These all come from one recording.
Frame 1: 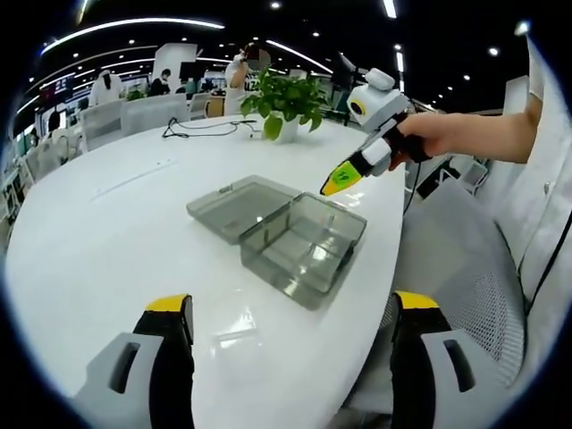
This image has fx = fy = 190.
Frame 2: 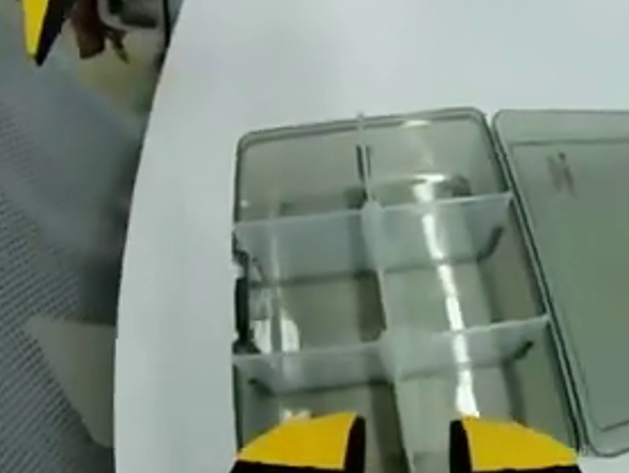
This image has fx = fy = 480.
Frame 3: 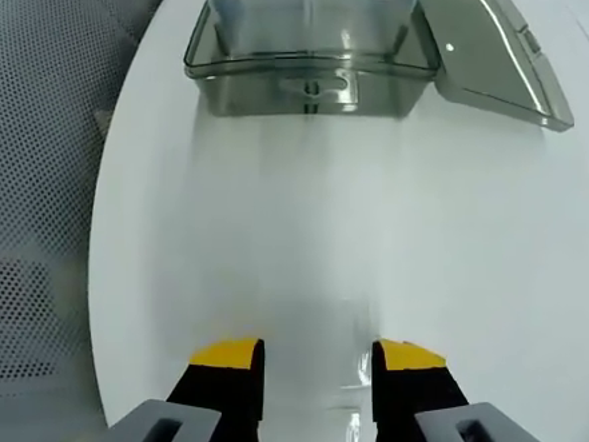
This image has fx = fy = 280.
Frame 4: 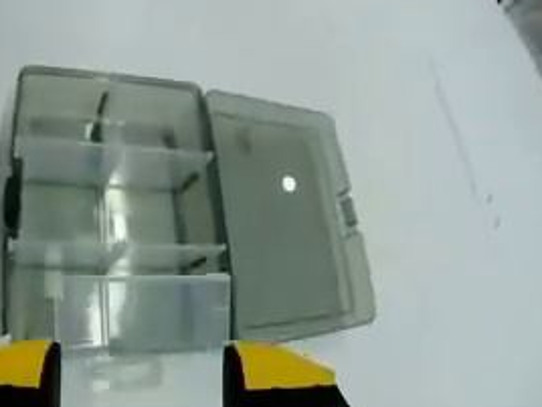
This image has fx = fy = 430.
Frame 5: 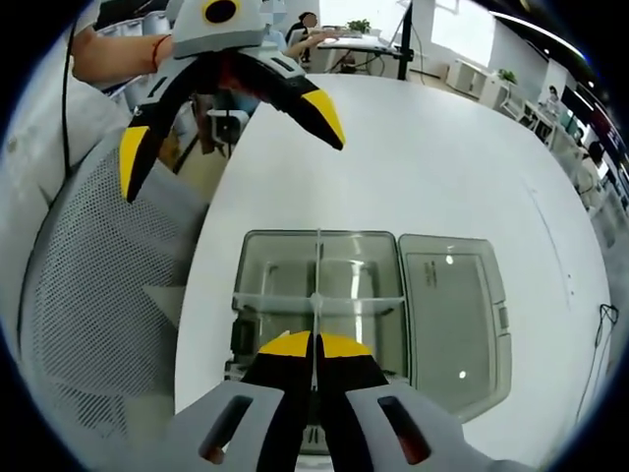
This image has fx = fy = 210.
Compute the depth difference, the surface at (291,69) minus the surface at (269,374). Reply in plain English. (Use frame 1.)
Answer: Depth-wise, the surface at (291,69) exceeds the surface at (269,374) by 4147 mm.
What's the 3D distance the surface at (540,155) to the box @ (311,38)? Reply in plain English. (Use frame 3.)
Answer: The real-world distance between the surface at (540,155) and the box @ (311,38) is approximately 175 mm.
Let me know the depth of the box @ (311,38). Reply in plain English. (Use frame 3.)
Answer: Seen from the camera, the box @ (311,38) lies at a depth of 146 mm.
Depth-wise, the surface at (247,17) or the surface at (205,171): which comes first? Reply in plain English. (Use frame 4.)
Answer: Between the surface at (247,17) and the surface at (205,171), the one closer to the camera is the surface at (205,171).
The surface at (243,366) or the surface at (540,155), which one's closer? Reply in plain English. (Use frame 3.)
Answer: Of the surface at (540,155) and the surface at (243,366), nearest the camera position is the surface at (243,366).
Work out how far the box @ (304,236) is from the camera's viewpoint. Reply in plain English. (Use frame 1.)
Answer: The box @ (304,236) has a depth from the camera of 295 mm.
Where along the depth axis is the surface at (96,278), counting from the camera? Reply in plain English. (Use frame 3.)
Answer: Along the camera's viewing axis, the surface at (96,278) is 136 mm out.
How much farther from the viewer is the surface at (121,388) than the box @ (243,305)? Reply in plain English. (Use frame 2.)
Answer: Depth-wise, the surface at (121,388) exceeds the box @ (243,305) by 31 mm.
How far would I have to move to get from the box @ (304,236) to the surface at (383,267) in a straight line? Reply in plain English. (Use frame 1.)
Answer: The Euclidean distance from the box @ (304,236) to the surface at (383,267) measures 139 mm.
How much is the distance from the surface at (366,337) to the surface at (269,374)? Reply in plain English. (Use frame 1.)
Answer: From the surface at (366,337) to the surface at (269,374) it is 116 mm.
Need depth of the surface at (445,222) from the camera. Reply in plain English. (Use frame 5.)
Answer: The surface at (445,222) lies at roughly 209 mm from the camera.
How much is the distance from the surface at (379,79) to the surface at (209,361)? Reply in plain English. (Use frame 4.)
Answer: Measured in 3D, the distance from the surface at (379,79) to the surface at (209,361) is 353 mm.
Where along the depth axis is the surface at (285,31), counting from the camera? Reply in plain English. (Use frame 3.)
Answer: The surface at (285,31) is at a depth of 140 mm.
